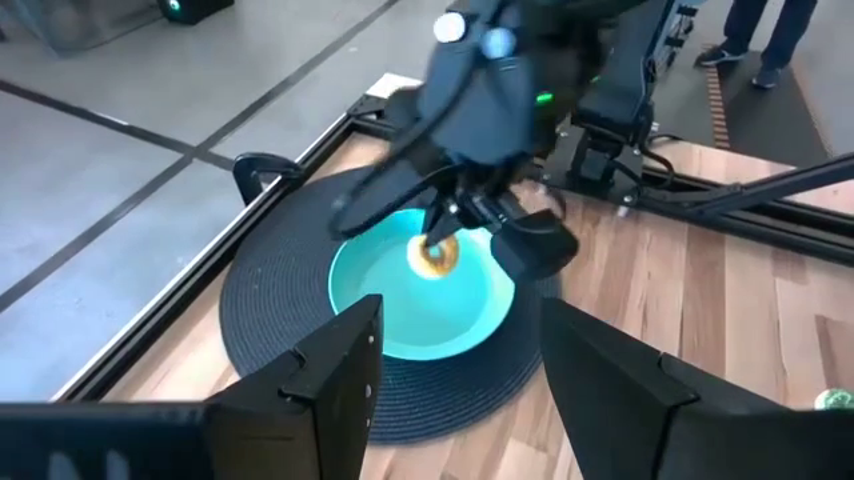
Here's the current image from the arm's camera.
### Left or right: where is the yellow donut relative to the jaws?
left

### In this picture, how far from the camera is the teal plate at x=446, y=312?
about 0.472 m

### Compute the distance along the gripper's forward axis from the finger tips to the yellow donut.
about 0.279 m

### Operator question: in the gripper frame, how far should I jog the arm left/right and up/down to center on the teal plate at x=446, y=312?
right: 0.006 m; down: 0.176 m

